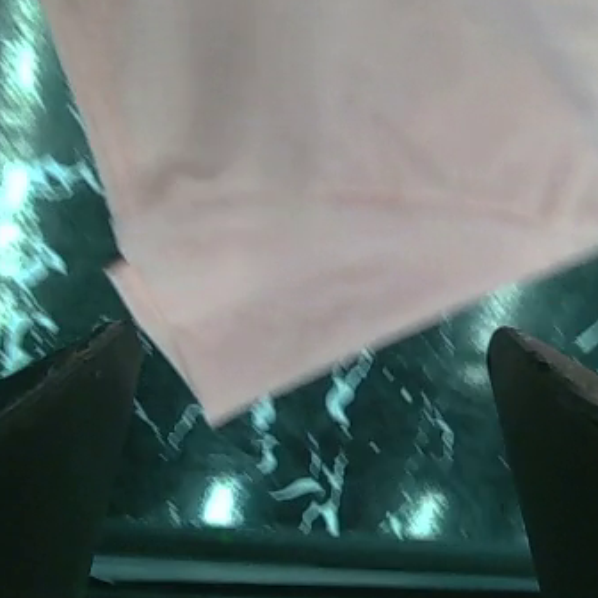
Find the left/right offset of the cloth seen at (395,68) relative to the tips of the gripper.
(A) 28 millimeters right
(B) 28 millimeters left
A
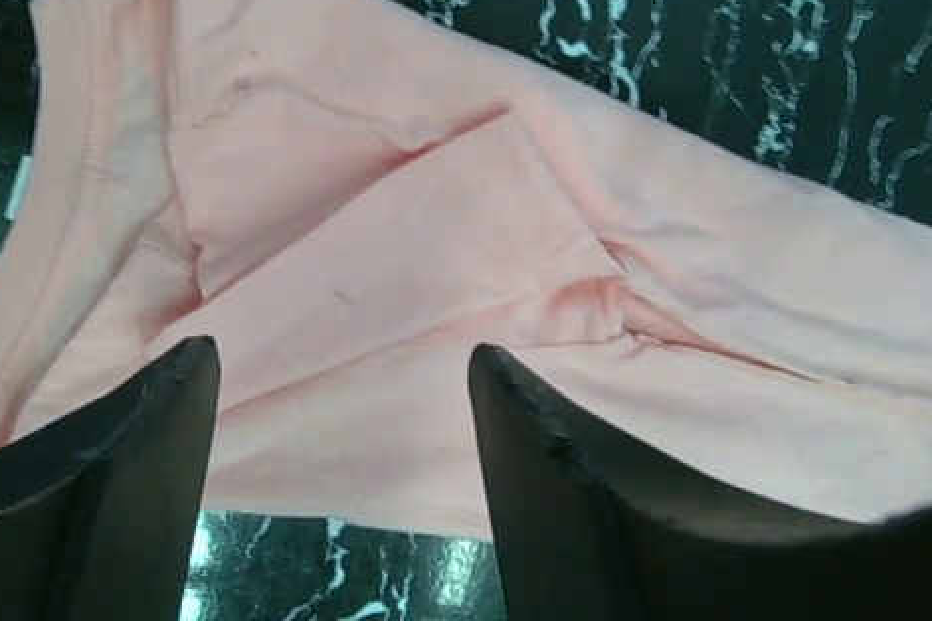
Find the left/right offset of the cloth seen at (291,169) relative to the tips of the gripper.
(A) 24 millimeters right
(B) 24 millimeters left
B
